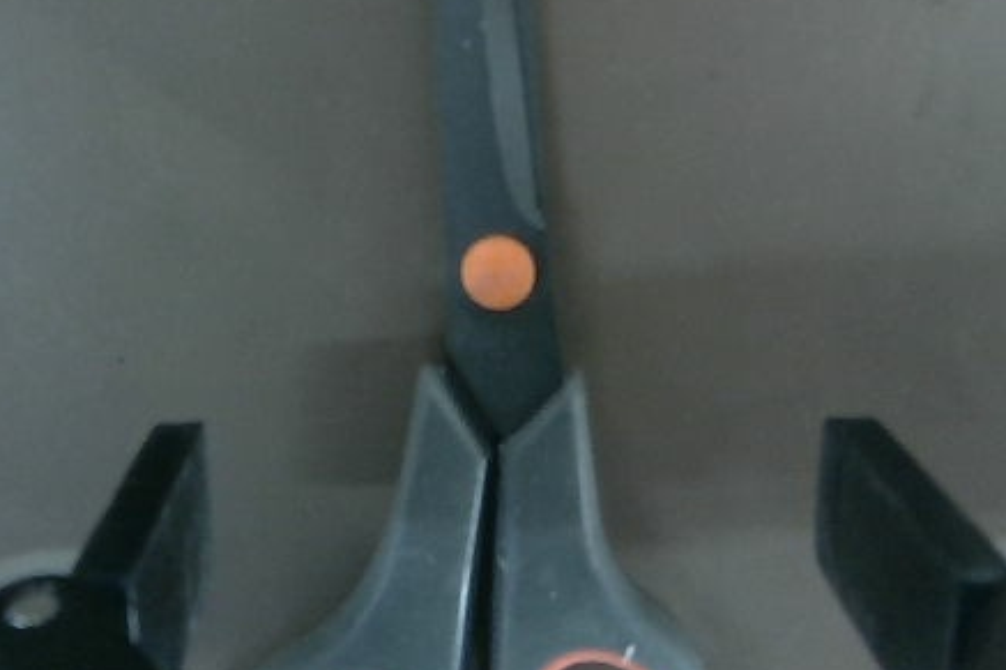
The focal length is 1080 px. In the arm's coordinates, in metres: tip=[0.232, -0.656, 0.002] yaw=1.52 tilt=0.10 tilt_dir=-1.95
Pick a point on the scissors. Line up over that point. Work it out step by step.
Scissors: pixel (493, 590)
Spot straight below the gripper: (514, 444)
Error right in the image: about -0.002 m
Error up in the image: about -0.017 m
Image right, in the arm's axes = (cos(yaw), sin(yaw)) = (cos(1.52), sin(1.52)) = (0.051, 0.999)
Image up, in the arm's axes = (-sin(yaw), cos(yaw)) = (-0.999, 0.051)
Move = error right * image right + error up * image up = -0.002 * (0.051, 0.999) + (-0.017) * (-0.999, 0.051) = (0.017, -0.003) m
Target = tip + move = (0.232, -0.656) + (0.017, -0.003) = (0.249, -0.659) m
Distance to move = sqrt(0.017^2 + (-0.003)^2) = 0.017 m
Lined up already (within 0.02 m)? 0.017 < 0.02, so yes
